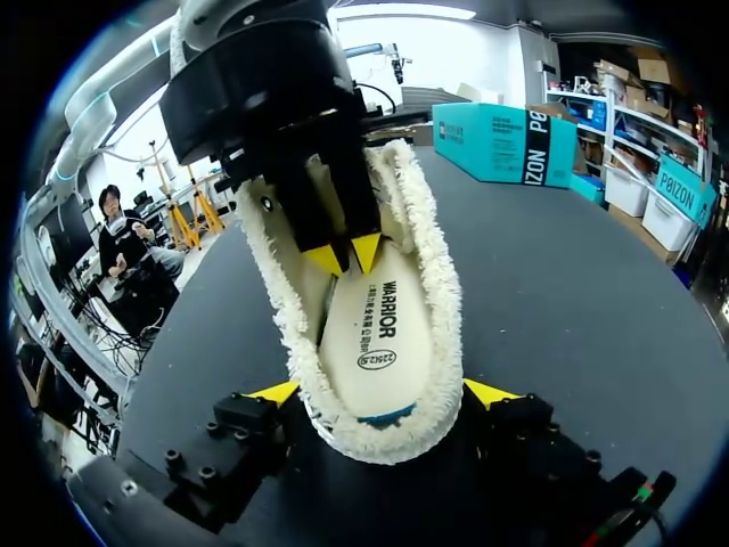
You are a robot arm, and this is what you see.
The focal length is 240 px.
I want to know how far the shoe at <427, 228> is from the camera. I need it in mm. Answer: About 97 millimeters.
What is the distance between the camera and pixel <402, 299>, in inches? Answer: About 5.0 inches.
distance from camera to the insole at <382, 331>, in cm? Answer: About 11.4 centimeters.
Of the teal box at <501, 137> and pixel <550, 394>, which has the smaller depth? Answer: Pixel <550, 394>.
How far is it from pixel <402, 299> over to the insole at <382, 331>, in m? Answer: About 0.022 meters.
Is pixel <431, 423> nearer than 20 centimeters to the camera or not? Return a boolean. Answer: True
